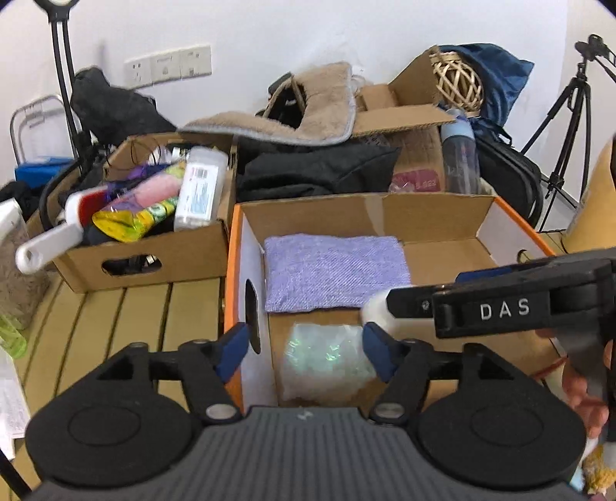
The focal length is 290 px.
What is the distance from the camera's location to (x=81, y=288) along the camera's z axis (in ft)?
0.846

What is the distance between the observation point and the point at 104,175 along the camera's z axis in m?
0.348

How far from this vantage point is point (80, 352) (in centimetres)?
20.8

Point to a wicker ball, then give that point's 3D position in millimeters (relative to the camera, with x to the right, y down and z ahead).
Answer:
(460, 81), at (408, -466, 578)

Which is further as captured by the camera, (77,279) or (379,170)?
(379,170)

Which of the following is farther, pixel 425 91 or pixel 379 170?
pixel 425 91

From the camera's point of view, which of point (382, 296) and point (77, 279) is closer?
point (382, 296)

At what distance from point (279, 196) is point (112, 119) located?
43.2cm

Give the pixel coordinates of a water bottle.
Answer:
(460,154)

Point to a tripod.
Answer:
(571, 131)

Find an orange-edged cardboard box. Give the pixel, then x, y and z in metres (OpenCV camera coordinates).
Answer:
(508, 220), at (0.248, -0.046, 0.289)

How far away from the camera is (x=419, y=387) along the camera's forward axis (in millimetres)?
70

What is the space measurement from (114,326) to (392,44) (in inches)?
34.92

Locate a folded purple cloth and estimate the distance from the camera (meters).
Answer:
(335, 276), 0.258 meters

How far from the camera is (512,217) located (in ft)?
0.927

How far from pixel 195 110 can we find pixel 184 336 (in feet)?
2.209

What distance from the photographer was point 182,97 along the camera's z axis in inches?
25.24

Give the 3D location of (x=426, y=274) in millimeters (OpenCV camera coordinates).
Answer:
(131, 18, 296)

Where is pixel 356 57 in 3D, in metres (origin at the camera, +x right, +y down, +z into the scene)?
(0.135, -0.547, 0.641)

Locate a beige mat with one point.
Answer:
(308,116)

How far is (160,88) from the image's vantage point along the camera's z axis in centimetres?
60.7

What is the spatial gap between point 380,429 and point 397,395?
0.64 inches

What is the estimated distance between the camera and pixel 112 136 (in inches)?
18.06
